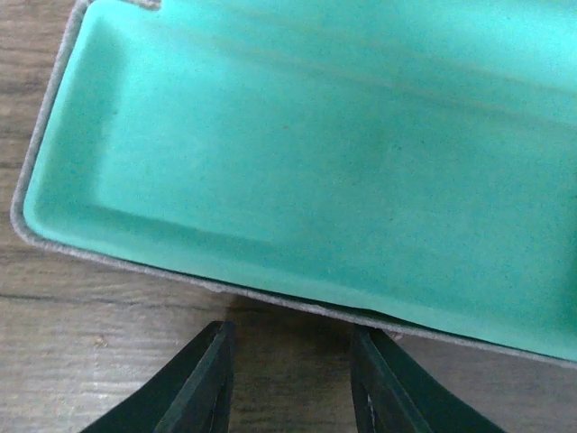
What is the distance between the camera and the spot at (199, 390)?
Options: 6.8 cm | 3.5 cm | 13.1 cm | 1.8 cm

6.8 cm

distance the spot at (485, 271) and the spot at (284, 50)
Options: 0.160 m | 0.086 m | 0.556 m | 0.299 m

0.086 m

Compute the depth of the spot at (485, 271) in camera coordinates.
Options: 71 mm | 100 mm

100 mm

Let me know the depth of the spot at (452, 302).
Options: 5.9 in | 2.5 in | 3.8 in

3.8 in

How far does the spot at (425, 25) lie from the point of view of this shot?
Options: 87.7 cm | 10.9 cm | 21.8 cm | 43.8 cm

10.9 cm

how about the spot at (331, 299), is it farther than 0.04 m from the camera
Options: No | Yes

Yes

